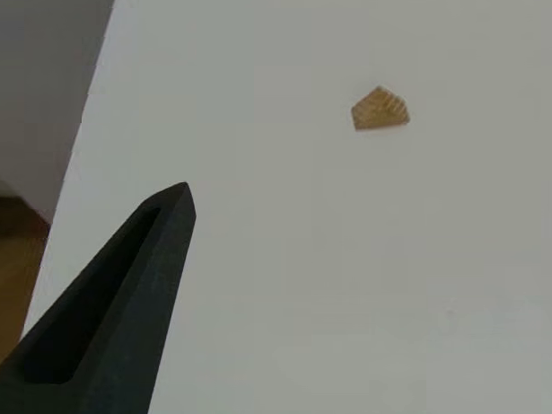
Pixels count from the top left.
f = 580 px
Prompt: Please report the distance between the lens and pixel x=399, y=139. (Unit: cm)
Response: 48.8 cm

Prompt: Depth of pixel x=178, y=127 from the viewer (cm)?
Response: 52.2 cm

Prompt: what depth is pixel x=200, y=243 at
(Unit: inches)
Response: 18.2 in

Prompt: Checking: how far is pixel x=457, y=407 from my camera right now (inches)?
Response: 14.7 in

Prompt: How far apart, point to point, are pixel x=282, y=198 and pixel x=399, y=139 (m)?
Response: 0.113 m

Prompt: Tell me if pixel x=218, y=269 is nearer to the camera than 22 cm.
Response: no

